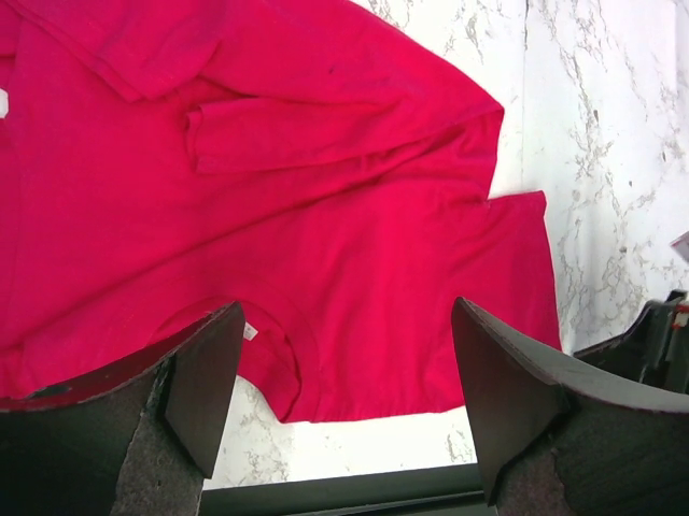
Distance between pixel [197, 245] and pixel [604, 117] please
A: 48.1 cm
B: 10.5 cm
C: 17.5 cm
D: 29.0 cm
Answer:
A
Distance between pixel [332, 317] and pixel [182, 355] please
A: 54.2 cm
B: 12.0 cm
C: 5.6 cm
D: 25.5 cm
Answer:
D
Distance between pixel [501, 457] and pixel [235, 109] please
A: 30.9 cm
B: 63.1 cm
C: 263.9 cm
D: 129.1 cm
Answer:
A
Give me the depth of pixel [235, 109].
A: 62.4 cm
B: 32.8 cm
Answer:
B
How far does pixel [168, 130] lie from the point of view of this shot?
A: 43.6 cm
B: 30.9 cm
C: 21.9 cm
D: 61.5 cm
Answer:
B
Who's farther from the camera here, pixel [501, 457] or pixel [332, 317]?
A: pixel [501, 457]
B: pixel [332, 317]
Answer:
B
